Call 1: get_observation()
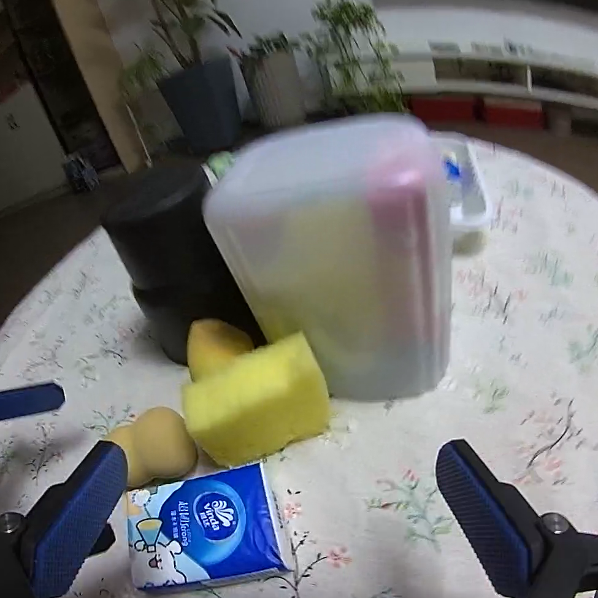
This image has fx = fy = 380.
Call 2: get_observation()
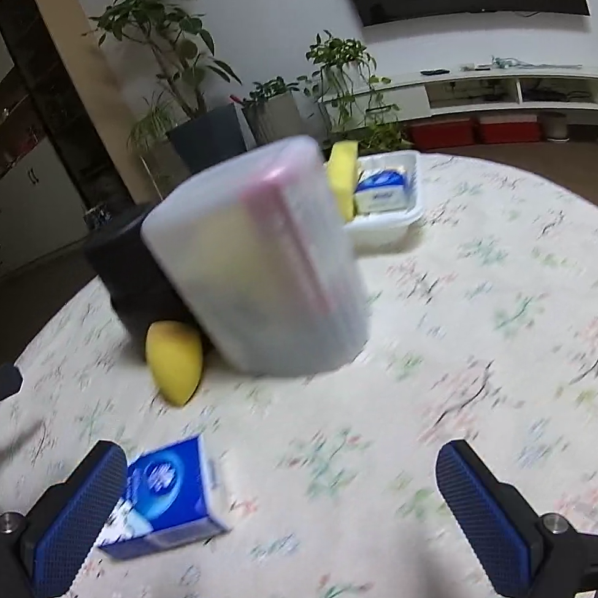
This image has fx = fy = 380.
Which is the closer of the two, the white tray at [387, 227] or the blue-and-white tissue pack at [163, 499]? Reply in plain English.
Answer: From the camera's viewpoint, the closer of the white tray at [387, 227] and the blue-and-white tissue pack at [163, 499] is the blue-and-white tissue pack.
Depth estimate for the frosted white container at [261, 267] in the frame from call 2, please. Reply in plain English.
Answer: The estimated depth of the frosted white container at [261, 267] in the frame from call 2 from the camera is 18.9 cm.
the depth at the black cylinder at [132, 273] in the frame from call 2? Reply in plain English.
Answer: The depth of the black cylinder at [132, 273] in the frame from call 2 is 25.3 cm.
